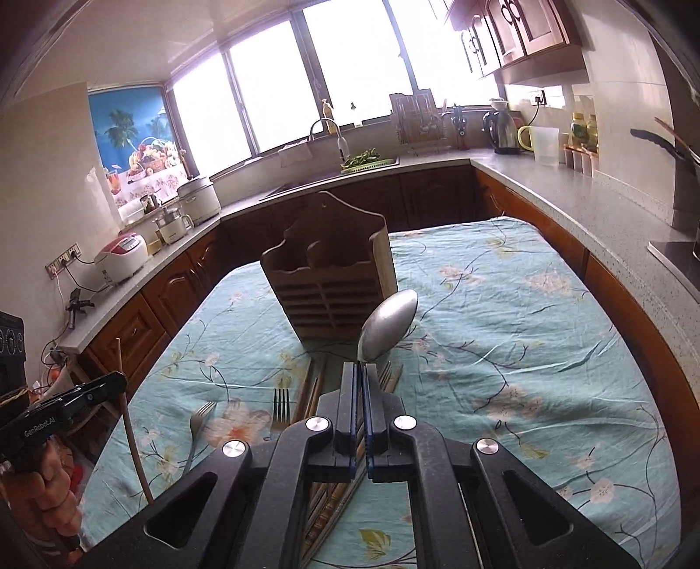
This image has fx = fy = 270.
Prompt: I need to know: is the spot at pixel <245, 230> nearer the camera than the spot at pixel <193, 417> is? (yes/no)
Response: No.

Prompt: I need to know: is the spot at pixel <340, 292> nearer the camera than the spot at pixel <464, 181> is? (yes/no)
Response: Yes.

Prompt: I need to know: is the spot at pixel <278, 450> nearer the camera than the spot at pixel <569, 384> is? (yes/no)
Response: Yes.

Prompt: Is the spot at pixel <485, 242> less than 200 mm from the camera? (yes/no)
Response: No.

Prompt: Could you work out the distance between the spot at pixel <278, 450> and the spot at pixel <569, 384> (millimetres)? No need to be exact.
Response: Approximately 258 mm.

